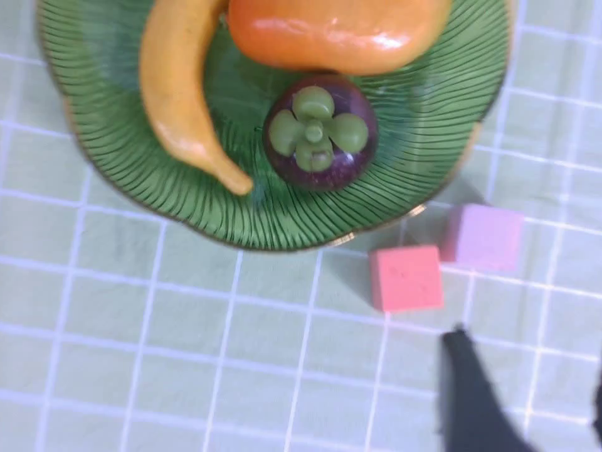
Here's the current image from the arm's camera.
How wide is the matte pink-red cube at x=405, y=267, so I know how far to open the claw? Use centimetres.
Probably around 4 centimetres.
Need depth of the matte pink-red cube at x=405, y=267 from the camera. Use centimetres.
The depth is 31 centimetres.
